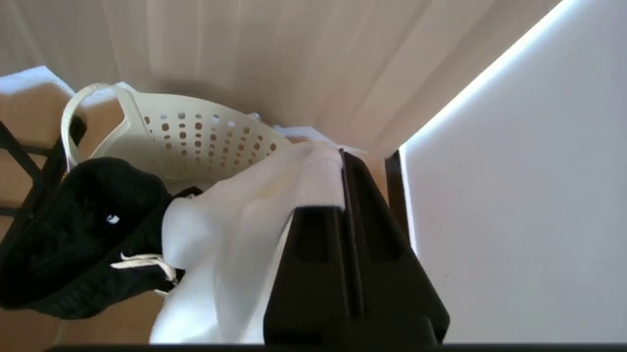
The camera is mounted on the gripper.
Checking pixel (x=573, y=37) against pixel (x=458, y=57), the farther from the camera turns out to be pixel (x=458, y=57).
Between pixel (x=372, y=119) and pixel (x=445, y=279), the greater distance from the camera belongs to pixel (x=372, y=119).
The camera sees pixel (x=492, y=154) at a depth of 73 centimetres.
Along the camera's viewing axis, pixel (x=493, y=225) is 69 centimetres out.
